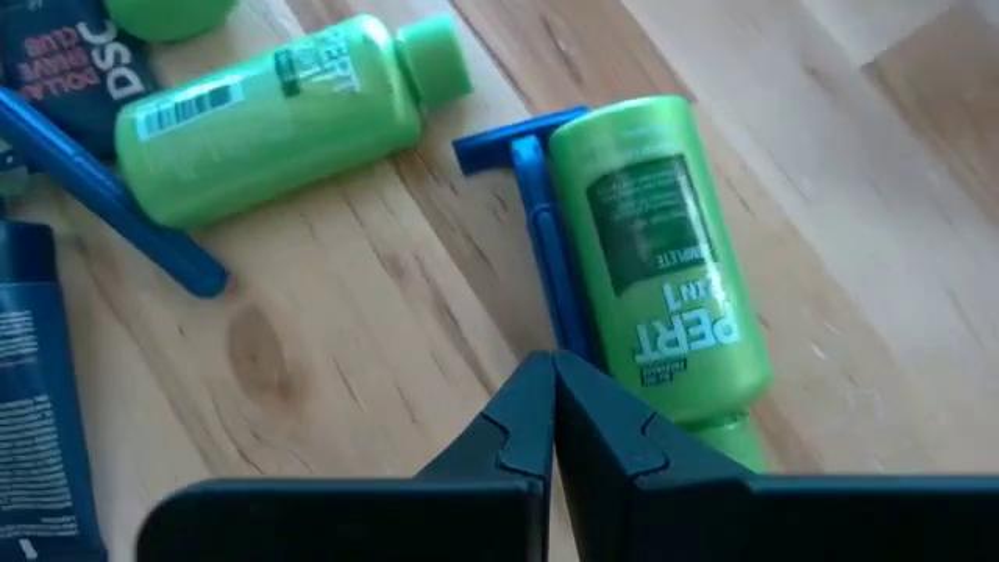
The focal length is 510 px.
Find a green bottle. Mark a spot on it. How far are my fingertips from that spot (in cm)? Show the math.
Where the fingertips would meet: pixel (559, 366), depth ≈ 10.9 cm
Green bottle: pixel (306, 111), depth ≈ 13.4 cm
Ahead = object depth - fingertip depth = 13.4 - 10.9 = 2.5 cm
Right of the fingertips ≈ -6.5 cm
Down from the fingertips ≈ -6.3 cm
Total distance = sqrt(ahead^2 + right^2 + down^2) = sqrt(2.5^2 + (-6.5)^2 + (-6.3)^2) = 9.4 cm
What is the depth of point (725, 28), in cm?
15.1
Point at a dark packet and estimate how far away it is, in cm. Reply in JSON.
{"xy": [78, 71], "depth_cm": 15.3}
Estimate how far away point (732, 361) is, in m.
0.115
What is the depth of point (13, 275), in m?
0.140
